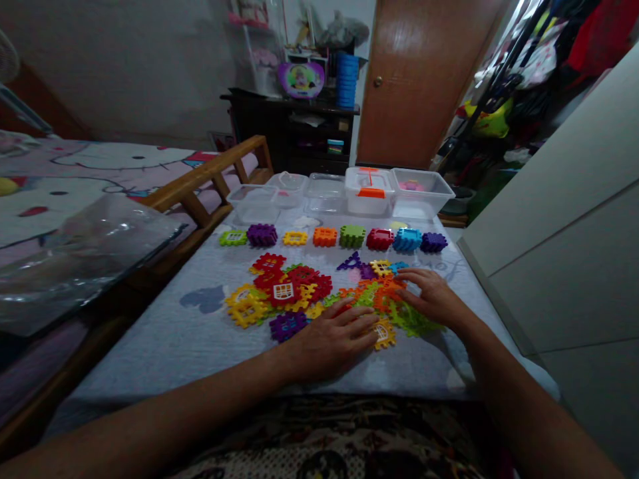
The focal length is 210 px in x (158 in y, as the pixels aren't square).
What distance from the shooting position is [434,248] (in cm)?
45.4

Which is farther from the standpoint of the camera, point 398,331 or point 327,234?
point 327,234

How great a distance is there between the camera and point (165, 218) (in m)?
0.507

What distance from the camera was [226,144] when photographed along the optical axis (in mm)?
2414

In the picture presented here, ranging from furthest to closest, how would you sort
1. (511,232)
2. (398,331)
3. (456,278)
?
(511,232), (456,278), (398,331)

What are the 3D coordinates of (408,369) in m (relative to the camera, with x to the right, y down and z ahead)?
(0.130, 0.254, 0.288)

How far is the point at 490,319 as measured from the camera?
82.5 centimetres

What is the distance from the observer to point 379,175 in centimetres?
63.0

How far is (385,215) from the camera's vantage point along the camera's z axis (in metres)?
0.599

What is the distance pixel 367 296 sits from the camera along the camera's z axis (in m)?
0.369

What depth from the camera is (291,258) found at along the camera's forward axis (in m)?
0.471

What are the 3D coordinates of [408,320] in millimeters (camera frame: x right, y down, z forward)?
(155, 188, 339)

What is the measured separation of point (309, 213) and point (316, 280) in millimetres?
293

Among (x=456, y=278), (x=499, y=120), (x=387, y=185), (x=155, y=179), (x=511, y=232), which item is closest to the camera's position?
(x=456, y=278)

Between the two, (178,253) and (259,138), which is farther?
(259,138)

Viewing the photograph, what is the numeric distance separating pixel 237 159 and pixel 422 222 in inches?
27.34

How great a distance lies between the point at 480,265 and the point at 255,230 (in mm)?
1111

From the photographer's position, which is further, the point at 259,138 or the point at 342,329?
the point at 259,138

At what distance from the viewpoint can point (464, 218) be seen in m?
1.315

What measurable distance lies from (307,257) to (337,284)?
0.108 meters

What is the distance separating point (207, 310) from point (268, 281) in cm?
10.5

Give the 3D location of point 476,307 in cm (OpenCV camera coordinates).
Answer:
(76.0, 44.5, 88.7)

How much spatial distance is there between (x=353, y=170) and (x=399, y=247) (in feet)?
1.148
